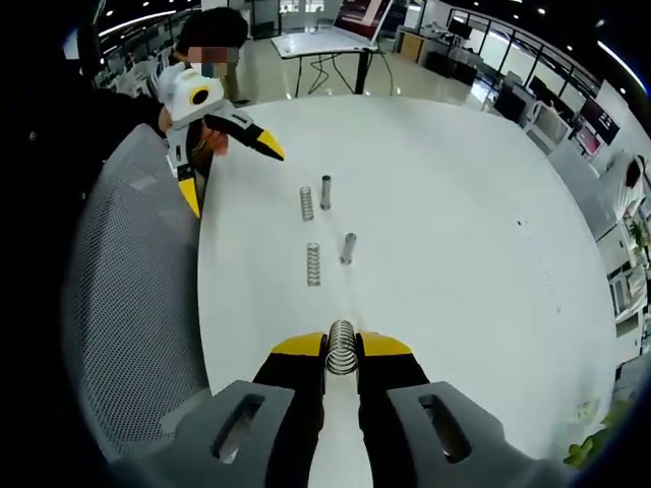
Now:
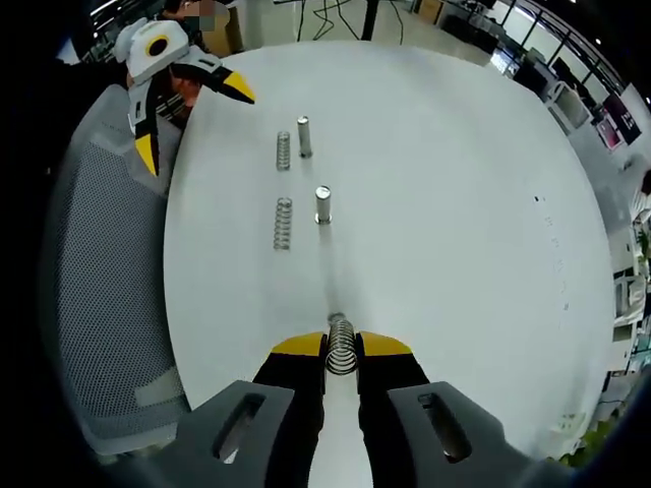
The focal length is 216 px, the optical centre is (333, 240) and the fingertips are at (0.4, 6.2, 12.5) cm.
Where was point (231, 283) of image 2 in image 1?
[269, 315]
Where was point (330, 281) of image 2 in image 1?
[355, 310]
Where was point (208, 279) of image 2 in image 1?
[246, 312]
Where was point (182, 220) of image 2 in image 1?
[216, 261]
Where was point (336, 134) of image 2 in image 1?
[349, 188]
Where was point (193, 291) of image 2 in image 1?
[232, 323]
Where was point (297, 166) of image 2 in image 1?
[319, 216]
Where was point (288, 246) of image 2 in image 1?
[319, 283]
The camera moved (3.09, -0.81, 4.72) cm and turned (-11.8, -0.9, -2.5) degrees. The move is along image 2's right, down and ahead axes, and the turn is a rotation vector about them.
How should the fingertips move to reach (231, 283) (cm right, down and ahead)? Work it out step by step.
In image 1: (269, 315)
Lens distortion: too large to triangulate
Estimated depth ≈ 19.9 cm
Right of the camera ≈ -10.4 cm
Down from the camera ≈ 4.4 cm
Offset = (right, down, depth) − fingertips = (-10.4, 4.4, 19.9) − (0.4, 6.2, 12.5) = (-10.8, -1.8, 7.4) cm
Between the fingers? no
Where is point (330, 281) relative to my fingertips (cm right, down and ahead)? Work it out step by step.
In image 1: (355, 310)
Lens distortion: too large to triangulate
Estimated depth ≈ 20.5 cm
Right of the camera = (x − centre x) × depth / focal length = (330 − 333) × 20.5 / 216 = -0.3 cm
Down from the camera = (y − centre y) × depth / focal length = (281 − 240) × 20.5 / 216 = 3.9 cm
Offset = (right, down, depth) − fingertips = (-0.3, 3.9, 20.5) − (0.4, 6.2, 12.5) = (-0.7, -2.3, 8.0) cm
Between the fingers? no
